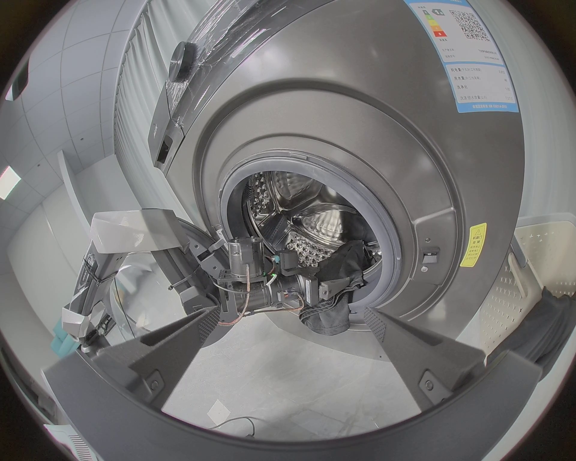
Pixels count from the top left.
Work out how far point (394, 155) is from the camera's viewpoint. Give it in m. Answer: approximately 0.106 meters
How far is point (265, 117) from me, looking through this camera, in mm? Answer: approximately 142 millimeters
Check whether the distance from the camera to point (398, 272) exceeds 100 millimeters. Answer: yes
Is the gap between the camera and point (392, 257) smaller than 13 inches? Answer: yes
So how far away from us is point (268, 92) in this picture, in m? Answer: approximately 0.120 meters
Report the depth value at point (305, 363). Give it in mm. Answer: approximately 463 millimeters
